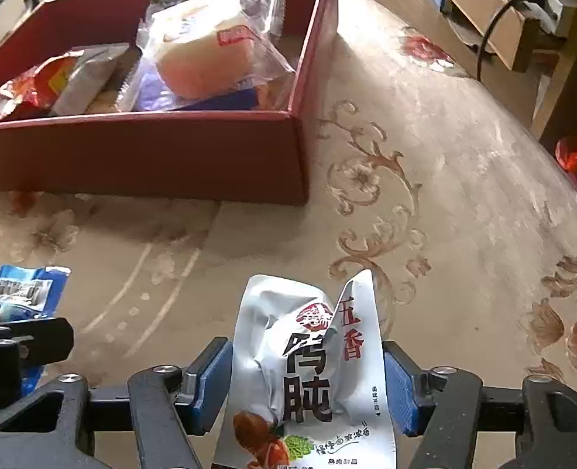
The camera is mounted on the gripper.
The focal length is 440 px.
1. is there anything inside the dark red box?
Yes, several packaged items.
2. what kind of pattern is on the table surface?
It has a brownish floral pattern with curling scrolls.
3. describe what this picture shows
A white packet with dark printed characters sits between black gripper fingers over a patterned tabletop, with a dark red box of packaged items behind it and part of a blue packet at the left.
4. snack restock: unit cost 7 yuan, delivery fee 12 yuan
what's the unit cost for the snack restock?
The unit cost is 7 yuan.
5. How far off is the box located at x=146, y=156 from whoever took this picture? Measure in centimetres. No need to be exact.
~23 centimetres
